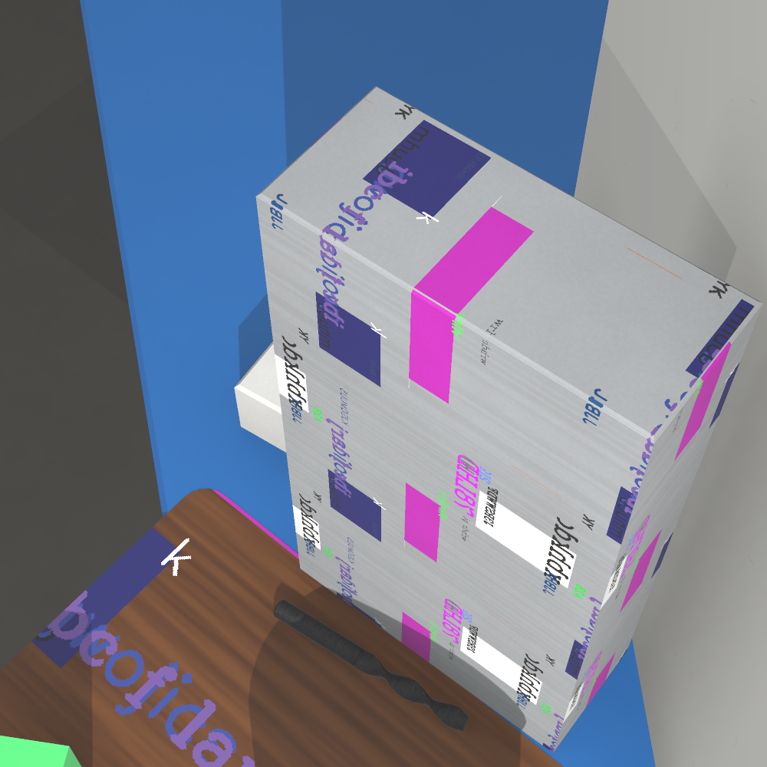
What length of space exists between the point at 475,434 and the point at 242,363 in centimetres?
19.2

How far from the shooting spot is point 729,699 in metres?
0.309

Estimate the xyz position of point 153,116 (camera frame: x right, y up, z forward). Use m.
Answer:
(-0.089, 0.103, 0.526)

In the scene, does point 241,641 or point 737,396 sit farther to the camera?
point 241,641

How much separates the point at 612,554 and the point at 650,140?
0.120m

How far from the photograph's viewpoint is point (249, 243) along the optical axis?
0.492 m

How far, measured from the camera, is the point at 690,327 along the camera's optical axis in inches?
10.09

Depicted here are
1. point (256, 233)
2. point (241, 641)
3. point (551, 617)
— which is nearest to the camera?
point (551, 617)

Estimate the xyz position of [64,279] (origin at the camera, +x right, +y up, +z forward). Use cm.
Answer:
(-31.9, 10.4, 136.1)

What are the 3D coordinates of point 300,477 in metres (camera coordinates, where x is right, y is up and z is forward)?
(-0.022, -0.025, 0.367)

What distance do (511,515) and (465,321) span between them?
61mm

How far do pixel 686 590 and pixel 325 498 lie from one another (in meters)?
0.097

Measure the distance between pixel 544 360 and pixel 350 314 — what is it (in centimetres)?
5.0

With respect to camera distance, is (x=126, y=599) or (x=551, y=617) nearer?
(x=551, y=617)

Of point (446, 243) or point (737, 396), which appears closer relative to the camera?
point (446, 243)

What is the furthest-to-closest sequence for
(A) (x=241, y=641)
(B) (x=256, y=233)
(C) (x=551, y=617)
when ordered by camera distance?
(B) (x=256, y=233)
(A) (x=241, y=641)
(C) (x=551, y=617)

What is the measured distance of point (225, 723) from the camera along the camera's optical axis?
39.5 cm

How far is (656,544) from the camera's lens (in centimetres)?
32.6

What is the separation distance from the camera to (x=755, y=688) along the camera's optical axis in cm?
28.8

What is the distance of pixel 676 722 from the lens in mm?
360

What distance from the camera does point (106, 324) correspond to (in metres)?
1.331

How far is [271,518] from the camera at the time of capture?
16.99 inches

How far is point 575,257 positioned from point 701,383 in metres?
0.035
